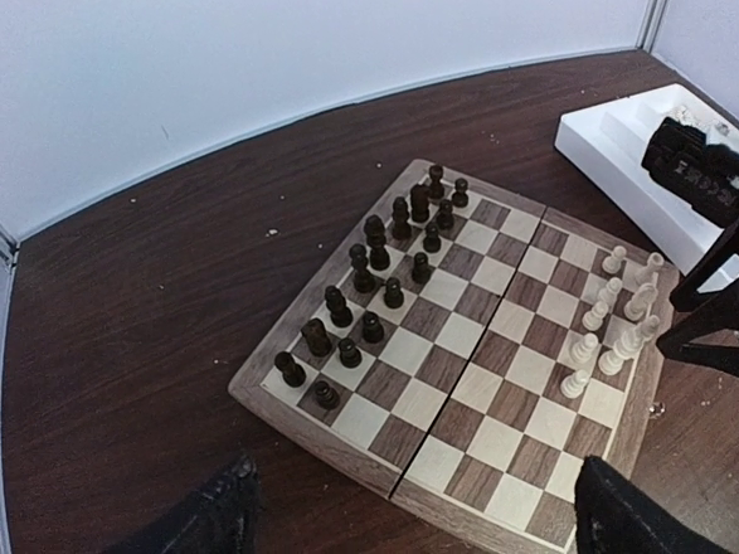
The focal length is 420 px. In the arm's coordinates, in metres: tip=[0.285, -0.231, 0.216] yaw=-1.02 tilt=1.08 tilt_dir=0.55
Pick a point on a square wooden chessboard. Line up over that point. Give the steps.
Square wooden chessboard: pixel (455, 422)
Spot straight below the gripper: (417, 523)
Error right in the picture: about 0.025 m
Error up in the picture: about 0.067 m
Picture right, in the arm's axes = (cos(yaw), sin(yaw)) = (cos(-1.02), sin(-1.02)) = (0.523, -0.852)
Picture up, in the arm's axes = (-sin(yaw), cos(yaw)) = (0.852, 0.523)
Move = error right * picture right + error up * picture up = 0.025 * (0.523, -0.852) + 0.067 * (0.852, 0.523) = (0.070, 0.014) m
New position = tip + move = (0.285, -0.231) + (0.070, 0.014) = (0.355, -0.217) m
Distance to move = sqrt(0.070^2 + 0.014^2) = 0.071 m
Lined up before the move (within 0.02 m)? 0.071 >= 0.02, so no
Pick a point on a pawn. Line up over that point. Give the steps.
Pawn: pixel (460, 198)
Spot straight below the gripper: (417, 523)
Error right in the picture: about 0.037 m
Error up in the picture: about 0.268 m
Picture right, in the arm's axes = (cos(yaw), sin(yaw)) = (cos(-1.02), sin(-1.02)) = (0.523, -0.852)
Picture up, in the arm's axes = (-sin(yaw), cos(yaw)) = (0.852, 0.523)
Move = error right * picture right + error up * picture up = 0.037 * (0.523, -0.852) + 0.268 * (0.852, 0.523) = (0.248, 0.109) m
New position = tip + move = (0.285, -0.231) + (0.248, 0.109) = (0.533, -0.122) m
Distance to move = sqrt(0.248^2 + 0.109^2) = 0.271 m
Lined up before the move (within 0.02 m)? 0.271 >= 0.02, so no
